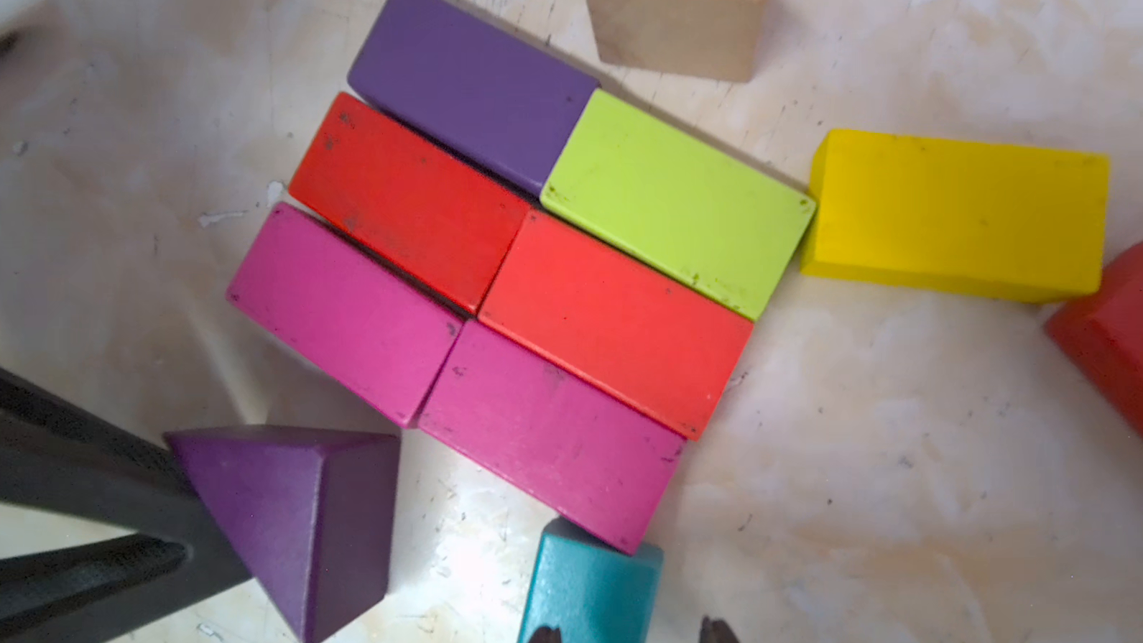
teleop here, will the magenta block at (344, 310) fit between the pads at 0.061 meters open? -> Yep
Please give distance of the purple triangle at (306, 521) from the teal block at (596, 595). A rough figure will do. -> 0.07 meters
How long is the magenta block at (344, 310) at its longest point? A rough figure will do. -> 0.06 meters
